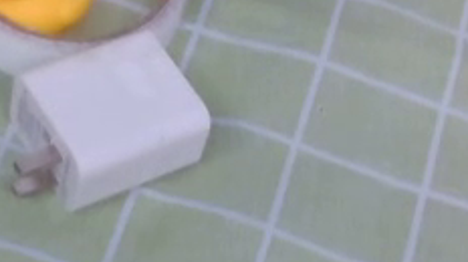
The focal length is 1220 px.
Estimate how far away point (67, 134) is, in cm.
39.4
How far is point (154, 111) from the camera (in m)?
0.403
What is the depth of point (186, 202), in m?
0.420
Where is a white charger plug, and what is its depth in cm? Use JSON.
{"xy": [111, 121], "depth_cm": 39.9}
